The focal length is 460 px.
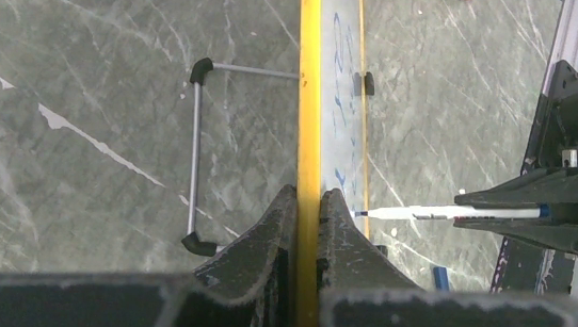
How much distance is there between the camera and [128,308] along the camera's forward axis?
3.5cm

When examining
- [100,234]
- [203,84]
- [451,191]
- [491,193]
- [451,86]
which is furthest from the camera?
[451,86]

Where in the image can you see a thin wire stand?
(195, 156)

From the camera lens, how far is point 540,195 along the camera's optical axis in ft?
0.918

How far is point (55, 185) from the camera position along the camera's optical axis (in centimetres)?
32.1

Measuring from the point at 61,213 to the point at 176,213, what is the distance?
7.4cm

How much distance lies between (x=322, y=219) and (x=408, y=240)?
348 millimetres

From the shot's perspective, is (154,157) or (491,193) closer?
(491,193)

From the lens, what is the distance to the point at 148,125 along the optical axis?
0.357 m

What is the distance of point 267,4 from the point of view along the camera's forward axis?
0.430 meters

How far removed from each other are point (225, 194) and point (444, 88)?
28.9 cm

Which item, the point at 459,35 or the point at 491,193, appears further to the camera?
the point at 459,35

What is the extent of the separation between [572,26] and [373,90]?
43.8 cm

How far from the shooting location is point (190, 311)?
0.039 m

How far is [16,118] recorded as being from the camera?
320 millimetres

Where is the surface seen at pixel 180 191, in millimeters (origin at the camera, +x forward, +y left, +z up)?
(356, 80, -20)

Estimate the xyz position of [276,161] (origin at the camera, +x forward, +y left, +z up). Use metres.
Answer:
(0.397, 0.009, 0.002)

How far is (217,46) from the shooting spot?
39.7cm
